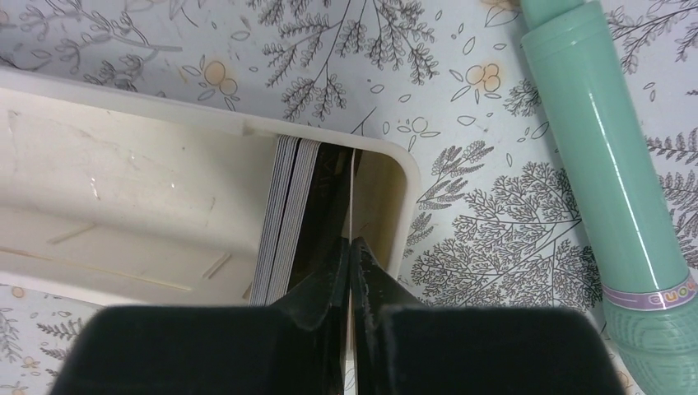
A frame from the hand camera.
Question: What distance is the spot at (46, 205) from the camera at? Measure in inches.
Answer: 8.4 inches

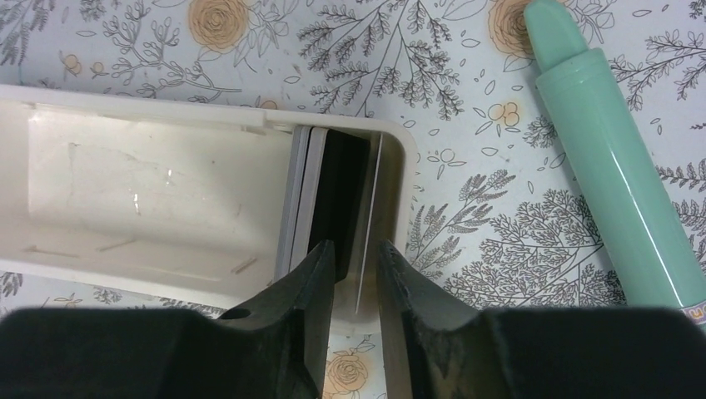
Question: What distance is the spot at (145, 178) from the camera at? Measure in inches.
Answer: 9.3 inches

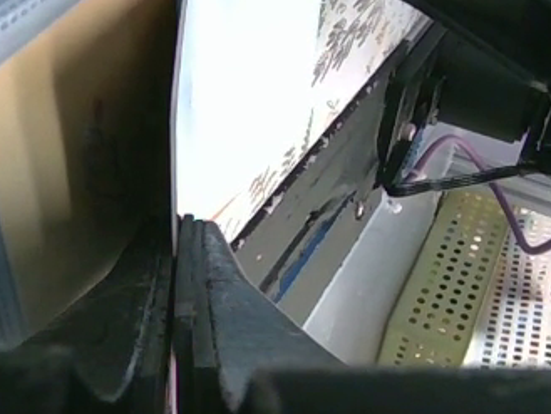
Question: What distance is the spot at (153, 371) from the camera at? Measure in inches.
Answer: 2.9 inches

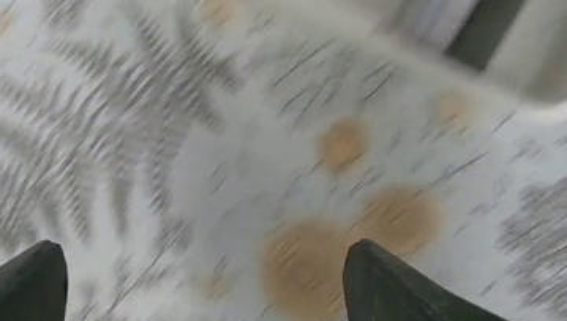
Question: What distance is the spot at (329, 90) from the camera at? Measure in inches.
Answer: 11.5 inches

